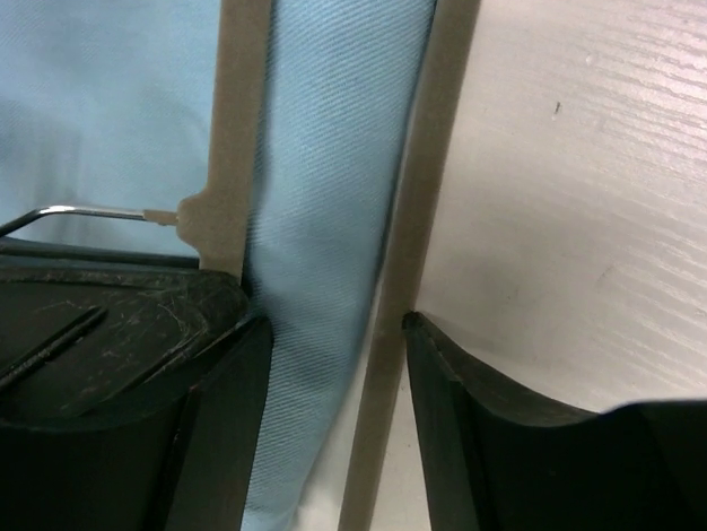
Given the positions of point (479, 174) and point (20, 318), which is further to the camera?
point (479, 174)

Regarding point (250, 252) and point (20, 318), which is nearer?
point (20, 318)

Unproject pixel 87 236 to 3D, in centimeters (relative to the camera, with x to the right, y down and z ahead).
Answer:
(-12.1, -1.3, 20.2)

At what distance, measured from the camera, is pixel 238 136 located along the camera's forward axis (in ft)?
0.41

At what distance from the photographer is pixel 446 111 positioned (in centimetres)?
13.3

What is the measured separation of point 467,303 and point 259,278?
65 mm

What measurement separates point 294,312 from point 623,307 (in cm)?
9.3

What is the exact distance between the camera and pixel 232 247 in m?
0.13

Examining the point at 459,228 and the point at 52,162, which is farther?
the point at 52,162

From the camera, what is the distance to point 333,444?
6.92 inches

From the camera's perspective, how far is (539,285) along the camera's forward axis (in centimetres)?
12.8

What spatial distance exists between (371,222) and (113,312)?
2.96 inches

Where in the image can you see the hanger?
(413, 218)

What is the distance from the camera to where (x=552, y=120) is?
12.0 cm

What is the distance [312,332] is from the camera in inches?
5.61

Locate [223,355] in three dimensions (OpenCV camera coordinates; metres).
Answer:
(-0.031, 0.021, 0.106)

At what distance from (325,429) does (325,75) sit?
4.65 inches

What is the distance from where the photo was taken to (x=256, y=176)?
0.13 metres
